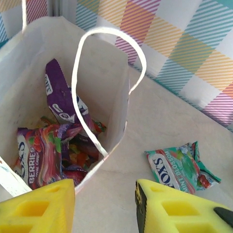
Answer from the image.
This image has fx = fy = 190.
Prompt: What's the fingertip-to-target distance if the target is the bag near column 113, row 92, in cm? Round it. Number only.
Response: 24

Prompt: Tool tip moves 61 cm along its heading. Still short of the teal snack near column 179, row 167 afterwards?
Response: No.

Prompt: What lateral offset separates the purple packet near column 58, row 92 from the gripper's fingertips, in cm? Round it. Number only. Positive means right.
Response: -7

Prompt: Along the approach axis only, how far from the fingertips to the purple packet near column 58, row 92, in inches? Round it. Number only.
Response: 9

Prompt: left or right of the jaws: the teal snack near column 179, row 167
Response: right

